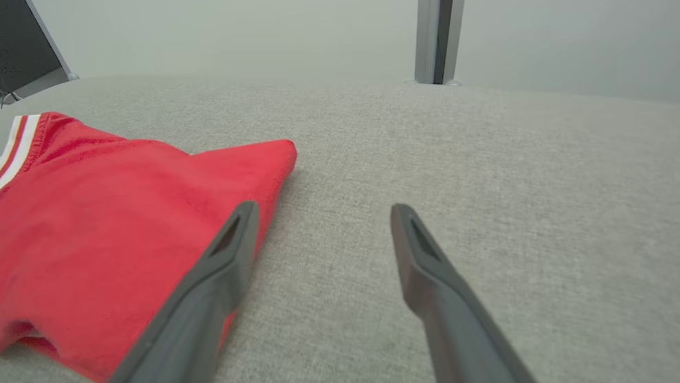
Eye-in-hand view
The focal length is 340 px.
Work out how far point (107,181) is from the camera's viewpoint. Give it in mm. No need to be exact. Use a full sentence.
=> The estimated depth of point (107,181) from the camera is 185 mm.
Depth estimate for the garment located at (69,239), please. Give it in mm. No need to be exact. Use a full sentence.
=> Relative to the camera, the garment located at (69,239) sits at a depth of 153 mm.
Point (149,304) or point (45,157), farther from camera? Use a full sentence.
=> Measured from the camera, the farther of point (149,304) and point (45,157) is point (45,157).
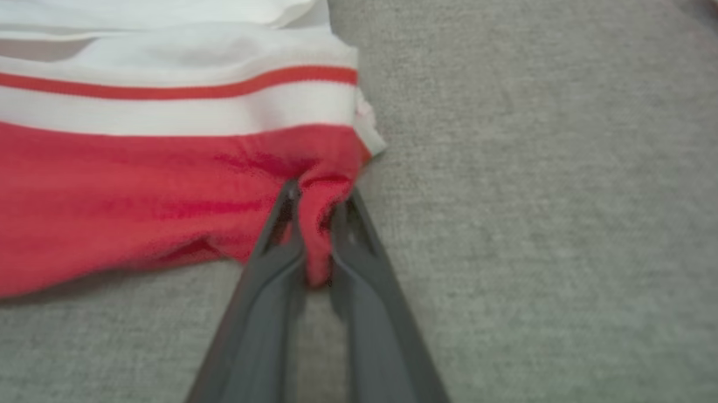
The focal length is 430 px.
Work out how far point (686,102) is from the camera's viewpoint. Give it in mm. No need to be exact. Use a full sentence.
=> The estimated depth of point (686,102) from the camera is 112 mm.
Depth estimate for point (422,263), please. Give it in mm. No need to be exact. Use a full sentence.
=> Relative to the camera, point (422,263) sits at a depth of 90 mm.
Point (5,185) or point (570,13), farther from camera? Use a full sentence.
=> Measured from the camera, the farther of point (5,185) and point (570,13) is point (570,13).
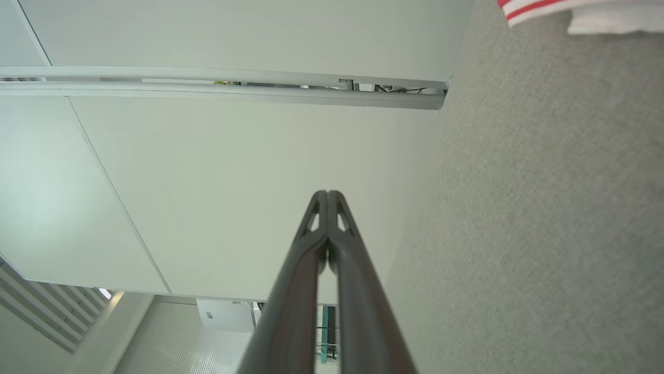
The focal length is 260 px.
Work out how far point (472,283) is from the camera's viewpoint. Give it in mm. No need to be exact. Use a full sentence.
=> The estimated depth of point (472,283) from the camera is 236 mm.
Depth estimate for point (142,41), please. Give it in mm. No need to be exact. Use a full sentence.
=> Relative to the camera, point (142,41) sits at a depth of 616 mm.
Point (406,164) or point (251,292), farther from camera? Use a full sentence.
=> Measured from the camera, the farther of point (406,164) and point (251,292) is point (251,292).
